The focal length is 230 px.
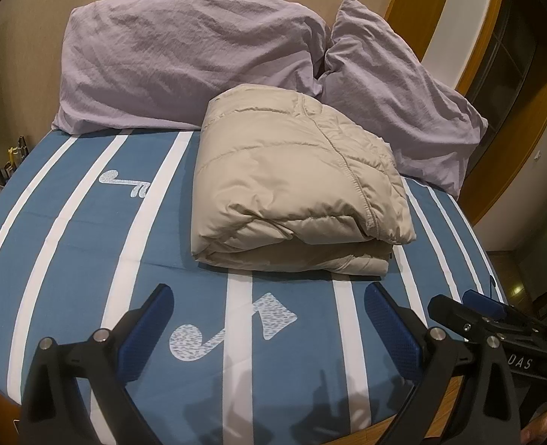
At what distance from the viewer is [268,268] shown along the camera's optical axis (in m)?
0.254

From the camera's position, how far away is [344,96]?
0.422m

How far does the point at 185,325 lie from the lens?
202 mm

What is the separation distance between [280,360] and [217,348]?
6.4 centimetres

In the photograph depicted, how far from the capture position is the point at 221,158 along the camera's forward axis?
0.235 meters

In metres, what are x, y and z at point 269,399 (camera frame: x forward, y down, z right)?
(0.174, 0.168, -0.003)

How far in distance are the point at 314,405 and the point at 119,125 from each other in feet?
1.763

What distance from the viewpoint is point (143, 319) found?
7.7 centimetres

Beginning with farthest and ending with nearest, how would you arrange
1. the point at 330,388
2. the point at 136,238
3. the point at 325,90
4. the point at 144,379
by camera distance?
the point at 325,90
the point at 136,238
the point at 330,388
the point at 144,379

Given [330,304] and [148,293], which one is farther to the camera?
[330,304]

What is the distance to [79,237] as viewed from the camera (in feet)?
0.719

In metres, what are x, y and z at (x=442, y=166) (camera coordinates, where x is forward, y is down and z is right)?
(0.535, -0.162, 0.498)

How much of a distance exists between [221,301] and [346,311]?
14.8cm

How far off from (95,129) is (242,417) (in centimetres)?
53.6

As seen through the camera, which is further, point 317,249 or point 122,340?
point 317,249

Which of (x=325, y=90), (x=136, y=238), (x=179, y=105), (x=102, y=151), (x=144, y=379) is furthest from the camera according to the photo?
(x=325, y=90)

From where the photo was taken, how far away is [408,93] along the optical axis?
404mm

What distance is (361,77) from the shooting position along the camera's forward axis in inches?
15.52

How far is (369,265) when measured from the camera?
0.277 meters

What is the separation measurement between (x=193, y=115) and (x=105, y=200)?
9.50 inches

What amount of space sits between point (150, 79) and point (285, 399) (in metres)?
0.519

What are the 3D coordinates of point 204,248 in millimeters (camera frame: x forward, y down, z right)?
(222, 26, -68)

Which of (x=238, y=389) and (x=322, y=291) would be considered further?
(x=322, y=291)
